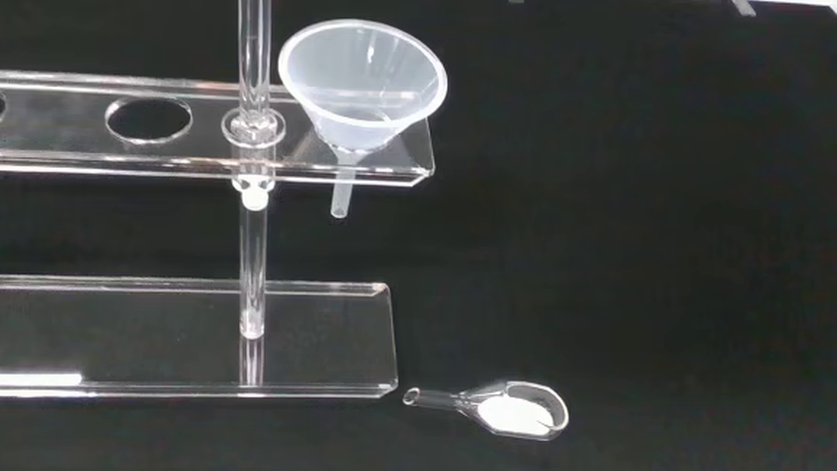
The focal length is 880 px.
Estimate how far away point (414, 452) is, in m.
0.559
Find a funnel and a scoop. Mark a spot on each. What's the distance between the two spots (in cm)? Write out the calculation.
Funnel: at (362, 88), depth ≈ 50.1 cm
Scoop: at (498, 405), depth ≈ 58.7 cm
Offset across the image ≈ 21.8 cm
Depth offset = 58.7 - 50.1 = 8.6 cm
Distance = sqrt(offset across the image^2 + depth offset^2) = sqrt(21.8^2 + 8.6^2) = 23.4 cm
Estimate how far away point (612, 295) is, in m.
0.683
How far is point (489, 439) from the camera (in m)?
0.572
